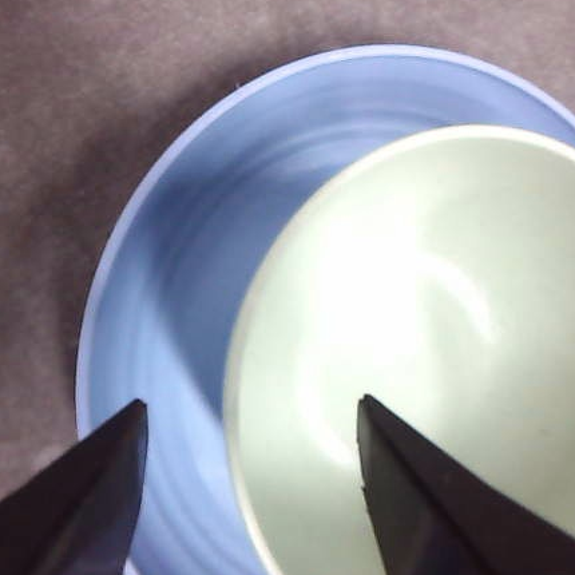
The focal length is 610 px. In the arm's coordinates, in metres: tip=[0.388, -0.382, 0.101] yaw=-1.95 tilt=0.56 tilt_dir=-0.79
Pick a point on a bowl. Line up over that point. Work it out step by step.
Bowl: at (445, 351)
Where the gripper would land: (234, 406)
Error right in the image ~ 0.084 m
Error up in the image ~ 0.013 m
Image right, in the arm's axes = (cos(yaw), sin(yaw)) = (cos(-1.95), sin(-1.95)) = (-0.370, -0.929)
Image up, in the arm's axes = (-sin(yaw), cos(yaw)) = (0.929, -0.370)
Move = error right * image right + error up * image up = 0.084 * (-0.370, -0.929) + 0.013 * (0.929, -0.370) = (-0.019, -0.083) m
Goal = tip + move = (0.388, -0.382) + (-0.019, -0.083) = (0.369, -0.465) m
Length of the move = sqrt((-0.019)**2 + (-0.083)**2) = 0.085 m
Lined up already (within 0.02 m)? 0.085 >= 0.02, so no
